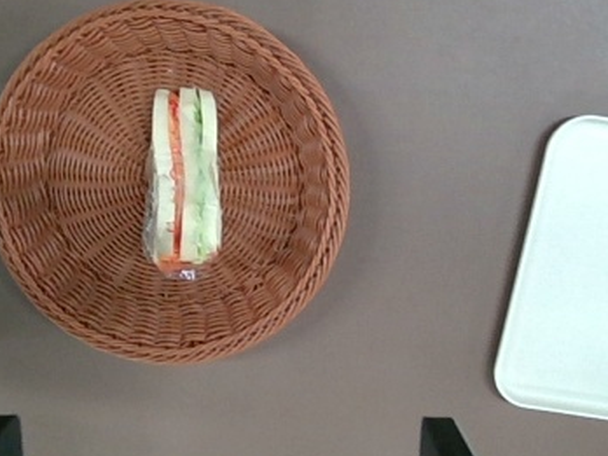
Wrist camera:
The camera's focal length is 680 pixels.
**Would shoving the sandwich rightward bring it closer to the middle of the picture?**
yes

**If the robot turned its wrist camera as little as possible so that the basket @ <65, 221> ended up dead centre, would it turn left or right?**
left

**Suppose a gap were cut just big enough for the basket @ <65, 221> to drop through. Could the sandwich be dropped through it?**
yes

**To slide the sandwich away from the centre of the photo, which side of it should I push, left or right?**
right

